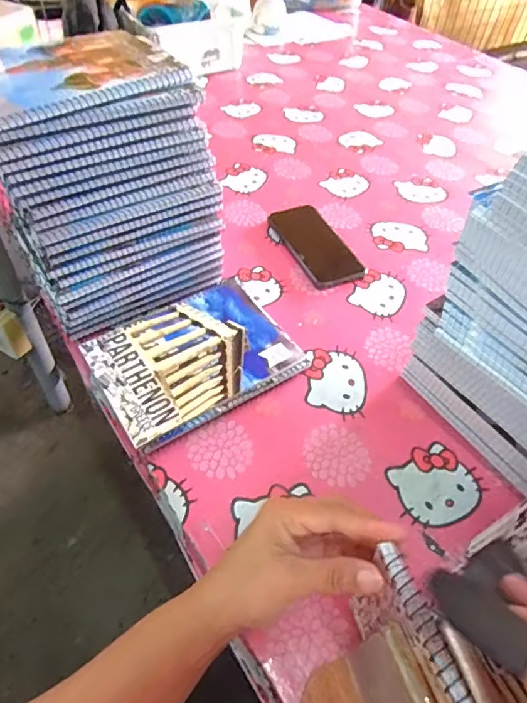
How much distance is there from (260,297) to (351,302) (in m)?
0.12

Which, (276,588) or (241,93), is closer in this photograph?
(276,588)

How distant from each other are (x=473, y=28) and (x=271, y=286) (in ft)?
7.34

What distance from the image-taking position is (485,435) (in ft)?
1.54

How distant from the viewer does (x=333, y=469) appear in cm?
45.8

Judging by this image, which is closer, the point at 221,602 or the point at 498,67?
the point at 221,602

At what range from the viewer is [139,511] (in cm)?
119.3

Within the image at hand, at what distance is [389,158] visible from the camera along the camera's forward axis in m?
0.86

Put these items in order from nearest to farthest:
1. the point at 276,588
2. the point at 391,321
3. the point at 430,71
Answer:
the point at 276,588, the point at 391,321, the point at 430,71

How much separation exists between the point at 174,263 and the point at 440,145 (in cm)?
61.7

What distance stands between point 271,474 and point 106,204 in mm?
315

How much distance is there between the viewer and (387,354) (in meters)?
0.55

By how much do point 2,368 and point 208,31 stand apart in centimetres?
114.9

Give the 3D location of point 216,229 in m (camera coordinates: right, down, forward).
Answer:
(-0.055, -0.143, 0.557)

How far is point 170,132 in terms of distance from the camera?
47.9 cm

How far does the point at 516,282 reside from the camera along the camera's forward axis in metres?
0.36

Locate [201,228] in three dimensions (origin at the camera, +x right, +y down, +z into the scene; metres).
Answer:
(-0.071, -0.142, 0.547)

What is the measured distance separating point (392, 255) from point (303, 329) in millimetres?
201

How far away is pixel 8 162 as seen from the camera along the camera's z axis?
414 millimetres

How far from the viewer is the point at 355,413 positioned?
0.50 m

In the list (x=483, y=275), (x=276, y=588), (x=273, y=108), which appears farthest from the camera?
(x=273, y=108)

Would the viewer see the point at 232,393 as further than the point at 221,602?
Yes

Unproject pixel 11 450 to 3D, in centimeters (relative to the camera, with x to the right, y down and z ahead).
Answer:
(-73.9, 29.0, 139.6)
